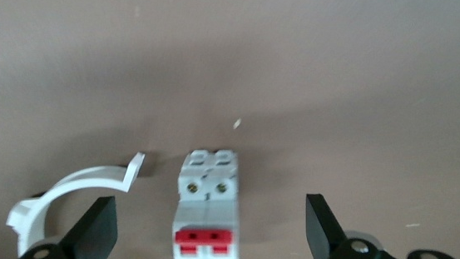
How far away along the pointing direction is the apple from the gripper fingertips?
can't see any apple
Can you see the breaker? Yes or no?
yes
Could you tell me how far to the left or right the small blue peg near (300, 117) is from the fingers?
not found
